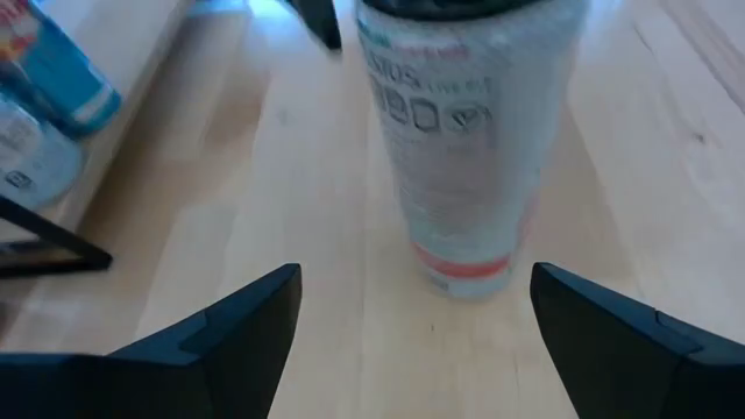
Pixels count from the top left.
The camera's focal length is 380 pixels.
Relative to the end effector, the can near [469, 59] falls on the right.
